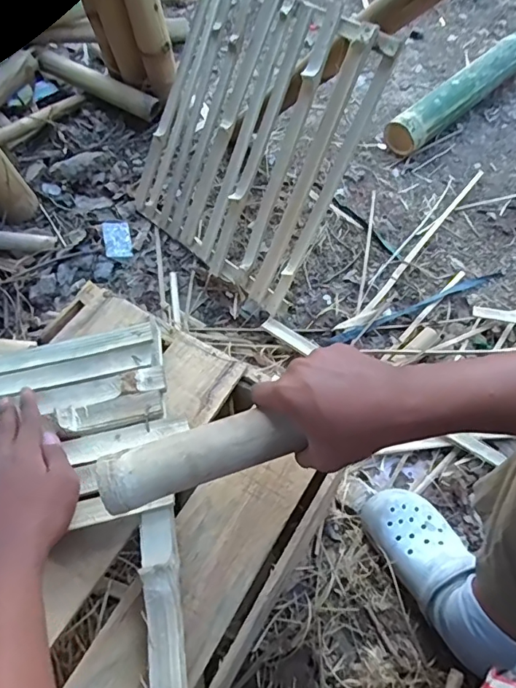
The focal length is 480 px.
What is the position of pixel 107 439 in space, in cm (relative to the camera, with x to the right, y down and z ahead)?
(-14.8, 9.3, 47.4)

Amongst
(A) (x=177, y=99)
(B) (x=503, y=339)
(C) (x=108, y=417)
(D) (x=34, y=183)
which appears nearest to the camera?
(C) (x=108, y=417)

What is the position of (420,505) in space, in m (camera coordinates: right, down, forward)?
(0.249, 0.247, 0.737)

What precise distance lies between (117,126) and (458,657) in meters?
1.310

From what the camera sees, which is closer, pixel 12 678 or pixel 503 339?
pixel 12 678

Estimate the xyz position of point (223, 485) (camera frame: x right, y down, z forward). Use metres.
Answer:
(-0.034, 0.139, 0.472)

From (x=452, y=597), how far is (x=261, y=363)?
480mm

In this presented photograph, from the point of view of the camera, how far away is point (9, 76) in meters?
1.259

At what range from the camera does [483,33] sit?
4.582ft

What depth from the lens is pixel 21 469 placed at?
415 mm

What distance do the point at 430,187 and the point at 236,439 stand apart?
945 mm

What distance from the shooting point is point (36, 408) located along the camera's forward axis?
483 mm

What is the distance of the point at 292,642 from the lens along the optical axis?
2.246 ft

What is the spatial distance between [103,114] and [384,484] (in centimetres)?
112.8

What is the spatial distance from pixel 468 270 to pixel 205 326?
21.87 inches

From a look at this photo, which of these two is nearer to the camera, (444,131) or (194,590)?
(194,590)

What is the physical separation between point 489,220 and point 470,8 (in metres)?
0.871

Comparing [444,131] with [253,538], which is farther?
[444,131]

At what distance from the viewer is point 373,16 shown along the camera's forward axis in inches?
27.27

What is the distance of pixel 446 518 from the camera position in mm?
766

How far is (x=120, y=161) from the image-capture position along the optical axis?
1.200 meters

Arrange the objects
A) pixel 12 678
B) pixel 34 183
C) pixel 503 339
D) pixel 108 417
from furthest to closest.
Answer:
1. pixel 34 183
2. pixel 503 339
3. pixel 108 417
4. pixel 12 678

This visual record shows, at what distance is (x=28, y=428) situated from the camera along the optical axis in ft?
1.515
